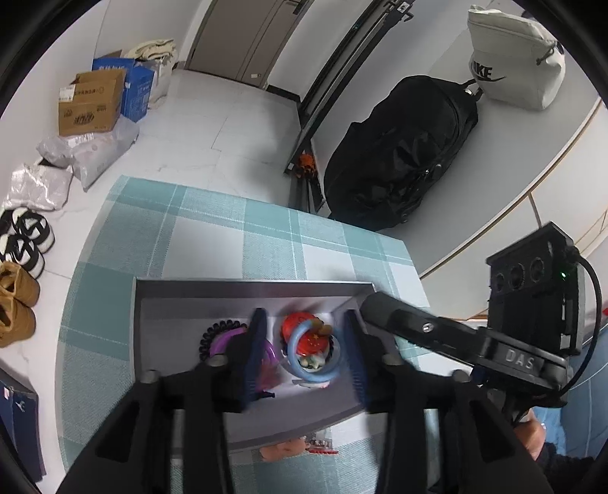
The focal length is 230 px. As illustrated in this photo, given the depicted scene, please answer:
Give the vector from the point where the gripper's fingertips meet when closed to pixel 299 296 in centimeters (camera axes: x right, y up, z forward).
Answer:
(-0.3, 0.6, 4.9)

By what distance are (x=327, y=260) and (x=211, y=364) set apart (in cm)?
22.5

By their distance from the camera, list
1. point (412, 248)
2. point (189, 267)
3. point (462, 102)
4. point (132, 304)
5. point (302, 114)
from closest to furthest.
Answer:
1. point (132, 304)
2. point (189, 267)
3. point (462, 102)
4. point (412, 248)
5. point (302, 114)

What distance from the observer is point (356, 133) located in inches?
21.76

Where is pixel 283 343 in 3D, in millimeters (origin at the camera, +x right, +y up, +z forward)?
(-16, -69, 184)

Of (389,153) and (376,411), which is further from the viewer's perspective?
(389,153)

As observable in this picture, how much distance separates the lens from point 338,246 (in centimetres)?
30.6

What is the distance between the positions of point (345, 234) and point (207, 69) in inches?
92.89

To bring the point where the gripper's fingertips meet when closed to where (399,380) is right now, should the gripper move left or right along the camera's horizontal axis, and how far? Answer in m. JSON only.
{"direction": "right", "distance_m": 0.032}

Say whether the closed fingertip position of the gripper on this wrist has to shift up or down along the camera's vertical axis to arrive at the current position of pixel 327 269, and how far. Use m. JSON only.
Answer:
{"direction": "up", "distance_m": 0.023}

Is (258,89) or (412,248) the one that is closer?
(412,248)

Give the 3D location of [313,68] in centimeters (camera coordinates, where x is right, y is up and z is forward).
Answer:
(9.9, 181.8, 168.6)

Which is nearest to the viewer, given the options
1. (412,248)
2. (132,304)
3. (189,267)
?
(132,304)

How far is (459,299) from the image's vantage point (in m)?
0.696

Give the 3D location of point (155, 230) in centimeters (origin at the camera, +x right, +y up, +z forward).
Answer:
(-14.1, 2.7, 19.1)

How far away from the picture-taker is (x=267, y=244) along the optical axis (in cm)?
25.1

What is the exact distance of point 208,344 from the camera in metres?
0.157

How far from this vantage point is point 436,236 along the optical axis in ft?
1.532

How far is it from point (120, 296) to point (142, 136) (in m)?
1.087

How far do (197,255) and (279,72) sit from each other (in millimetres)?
2332

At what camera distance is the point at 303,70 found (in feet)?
5.574

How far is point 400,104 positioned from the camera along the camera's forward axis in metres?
0.407

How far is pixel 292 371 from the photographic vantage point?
0.574 ft

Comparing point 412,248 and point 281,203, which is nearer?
point 412,248

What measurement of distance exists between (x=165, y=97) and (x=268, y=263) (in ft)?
5.065

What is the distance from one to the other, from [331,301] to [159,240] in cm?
16.9

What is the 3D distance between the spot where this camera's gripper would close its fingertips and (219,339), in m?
0.065
